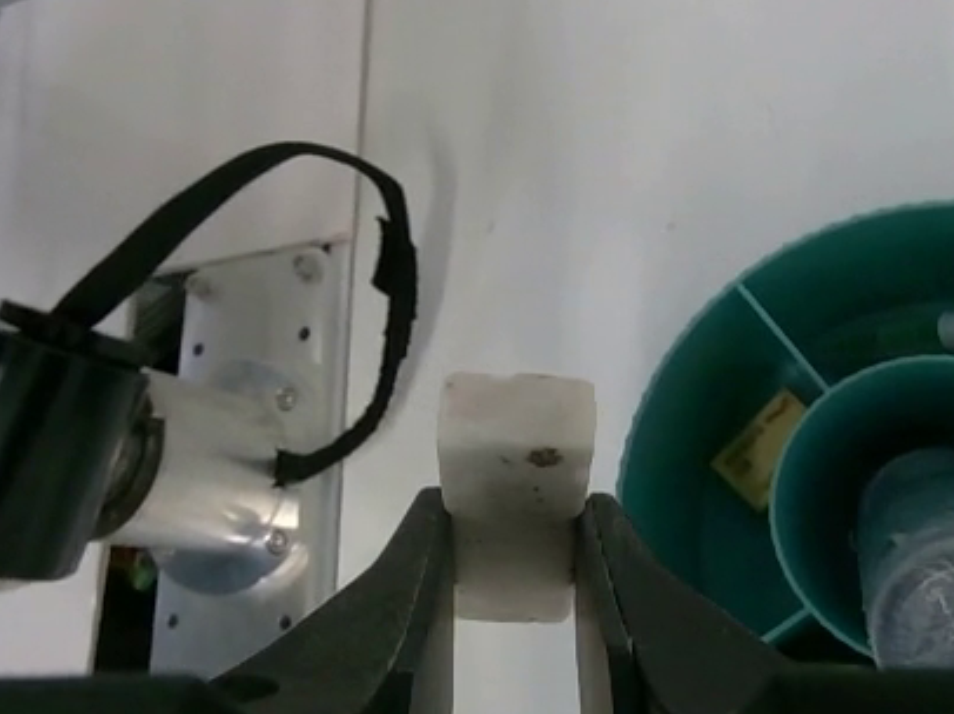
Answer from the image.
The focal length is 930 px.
Would the centre of the photo get closer to the round teal holder at (938, 257) if the round teal holder at (938, 257) were nudged slightly leftward?
(1) yes (2) no
=> (1)
Which side edge of the image is the round teal holder at (938, 257) not close to, left or right?
(1) right (2) left
=> (2)
